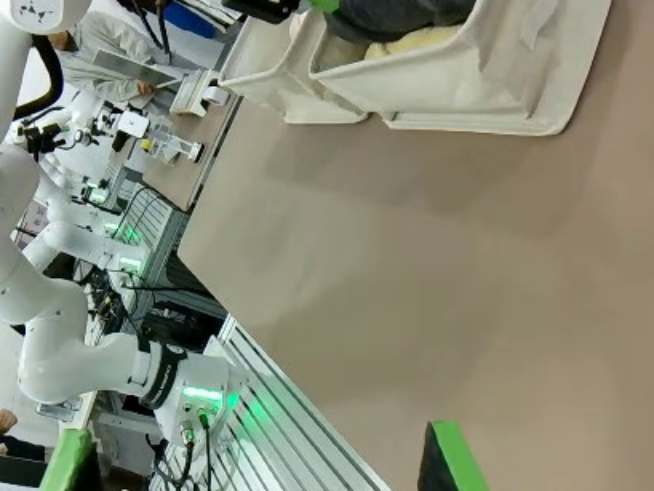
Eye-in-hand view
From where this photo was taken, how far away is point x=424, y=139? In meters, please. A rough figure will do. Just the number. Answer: 0.61
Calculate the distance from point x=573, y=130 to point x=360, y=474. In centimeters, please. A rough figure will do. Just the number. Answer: 50
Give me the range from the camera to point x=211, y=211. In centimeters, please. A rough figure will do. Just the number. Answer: 112
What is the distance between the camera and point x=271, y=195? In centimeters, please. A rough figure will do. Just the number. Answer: 90
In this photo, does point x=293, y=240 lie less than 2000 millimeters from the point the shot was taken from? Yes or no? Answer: yes
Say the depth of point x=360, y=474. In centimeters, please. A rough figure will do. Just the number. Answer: 71
